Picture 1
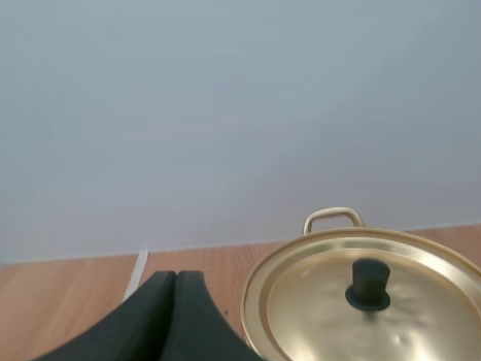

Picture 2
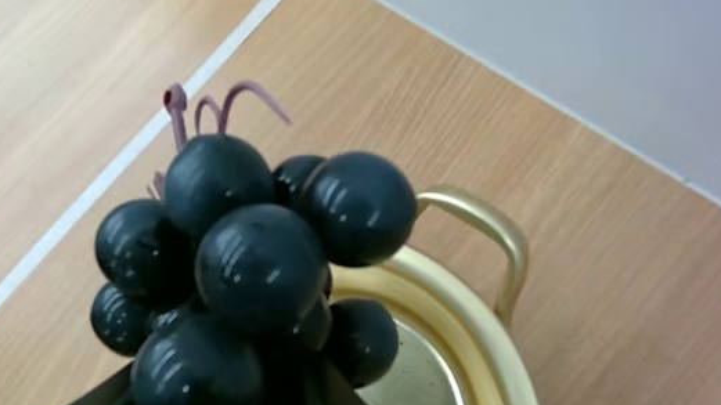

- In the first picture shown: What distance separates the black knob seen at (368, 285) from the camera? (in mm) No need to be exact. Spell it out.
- two hundred forty-seven millimetres
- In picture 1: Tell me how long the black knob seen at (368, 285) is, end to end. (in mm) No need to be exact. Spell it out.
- thirty-three millimetres
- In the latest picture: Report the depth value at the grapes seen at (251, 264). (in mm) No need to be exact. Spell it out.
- ninety millimetres
